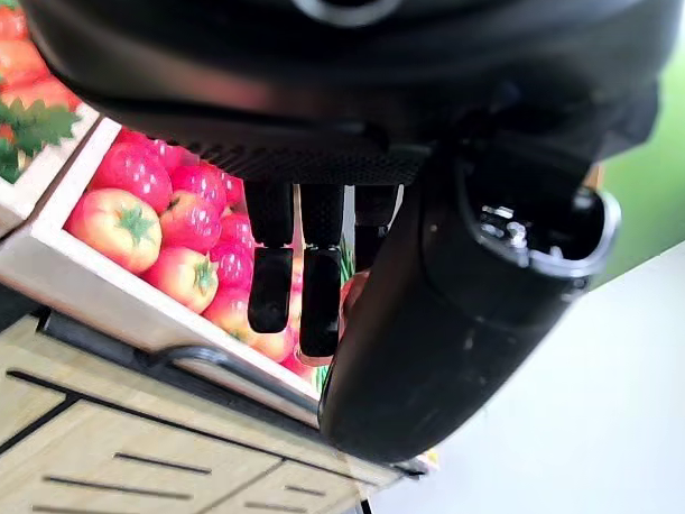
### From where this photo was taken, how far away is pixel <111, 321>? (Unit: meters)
I'd say 0.287 m.

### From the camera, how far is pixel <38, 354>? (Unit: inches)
That's 12.0 in.

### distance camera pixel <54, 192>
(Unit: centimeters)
Close to 25.9 cm.

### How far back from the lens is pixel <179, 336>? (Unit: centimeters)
About 32.0 cm.

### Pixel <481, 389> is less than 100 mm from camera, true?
yes

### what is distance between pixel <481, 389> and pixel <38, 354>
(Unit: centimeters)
My estimate is 38.2 cm.

